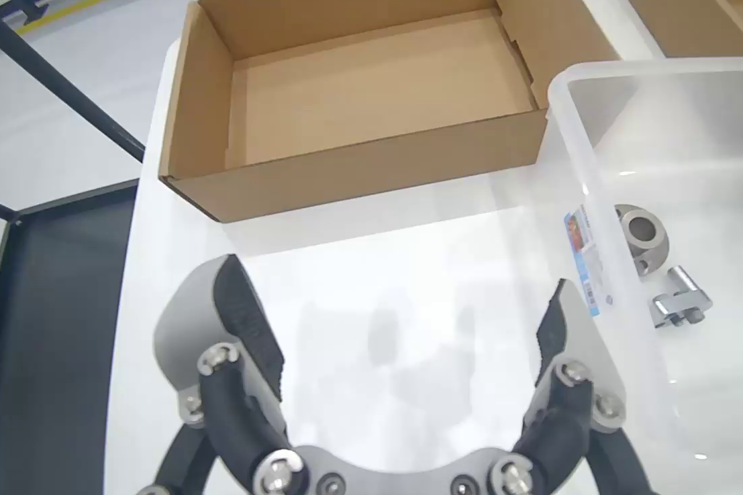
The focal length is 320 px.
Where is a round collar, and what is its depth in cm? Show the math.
Position in the image: (642, 236)
Endpoints: (635, 206), (658, 269)
Span in the image = sqrt((658 - 635)^2 + (269 - 206)^2) = 67 px
True span: about 4.7 cm
Distance = focal length * true span / span in the image = 320 * 4.7 / 67 = 22.4 cm
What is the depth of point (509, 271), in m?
0.230
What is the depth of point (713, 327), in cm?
20.3
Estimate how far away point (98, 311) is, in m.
0.394
